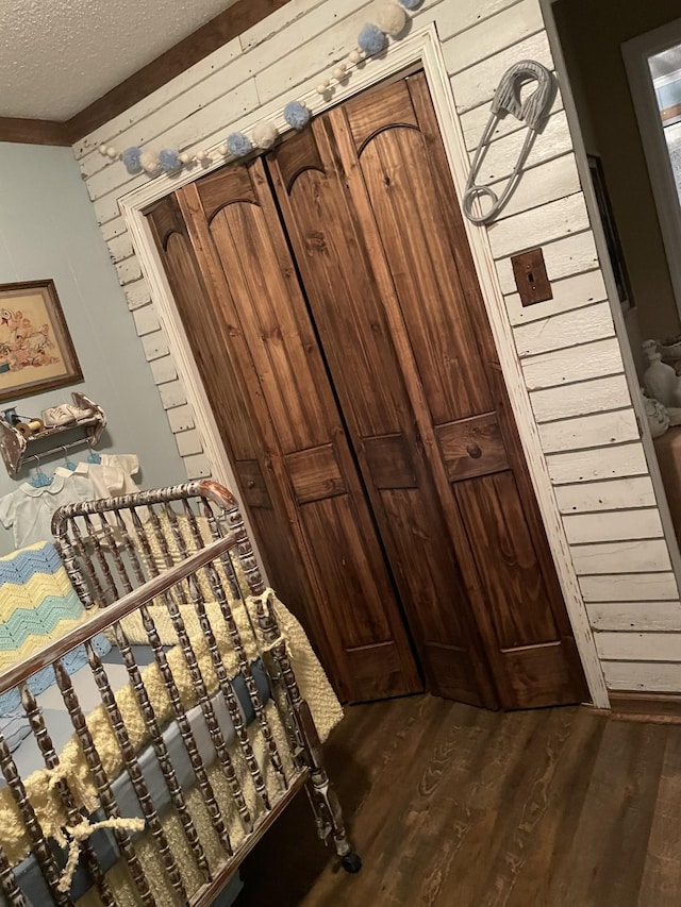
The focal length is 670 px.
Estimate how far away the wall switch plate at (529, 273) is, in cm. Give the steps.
Edge pixels: (524, 251), (537, 303)
Actual size ≈ 15.2 cm
Size in the image = √((537 - 524)² + (303 - 251)²) = 54 px
Distance from the camera = focal length · actual size / size in the image = 670 · 15.2 / 54 = 188.6 cm
